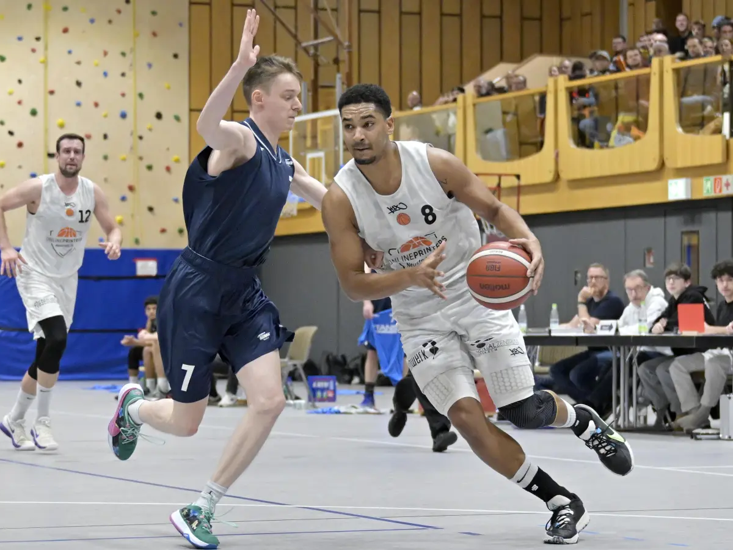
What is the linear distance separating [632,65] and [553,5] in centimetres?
866

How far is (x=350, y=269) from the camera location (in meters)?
5.00

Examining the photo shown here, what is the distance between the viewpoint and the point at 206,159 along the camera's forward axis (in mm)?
5234

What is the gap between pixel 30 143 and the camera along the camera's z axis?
2317 centimetres

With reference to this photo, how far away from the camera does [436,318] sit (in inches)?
207

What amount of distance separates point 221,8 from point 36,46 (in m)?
3.43

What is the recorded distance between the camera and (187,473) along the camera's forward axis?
25.0ft

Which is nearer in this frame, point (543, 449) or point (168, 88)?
point (543, 449)

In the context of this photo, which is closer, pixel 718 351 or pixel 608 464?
pixel 608 464

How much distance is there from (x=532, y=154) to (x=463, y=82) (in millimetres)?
6548

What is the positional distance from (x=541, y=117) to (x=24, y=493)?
41.7 feet

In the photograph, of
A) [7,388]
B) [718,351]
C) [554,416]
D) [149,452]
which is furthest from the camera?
[7,388]

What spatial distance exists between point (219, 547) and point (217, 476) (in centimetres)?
32

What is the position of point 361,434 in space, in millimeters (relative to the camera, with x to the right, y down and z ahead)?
(-44, 1350, 10945)

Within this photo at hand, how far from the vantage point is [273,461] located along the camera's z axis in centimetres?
841

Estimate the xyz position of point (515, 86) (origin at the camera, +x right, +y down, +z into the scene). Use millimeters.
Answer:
(2177, -2758, 18953)

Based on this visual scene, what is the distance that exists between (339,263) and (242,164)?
1.89 ft

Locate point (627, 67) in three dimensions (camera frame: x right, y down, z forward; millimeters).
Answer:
(3508, -2792, 17437)

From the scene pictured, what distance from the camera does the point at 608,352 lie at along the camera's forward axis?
39.2 ft

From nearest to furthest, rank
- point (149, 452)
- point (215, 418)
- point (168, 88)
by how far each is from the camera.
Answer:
point (149, 452)
point (215, 418)
point (168, 88)

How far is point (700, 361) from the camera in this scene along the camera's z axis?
10852 millimetres

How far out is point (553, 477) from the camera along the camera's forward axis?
747cm

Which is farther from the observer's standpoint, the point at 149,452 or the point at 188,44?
the point at 188,44
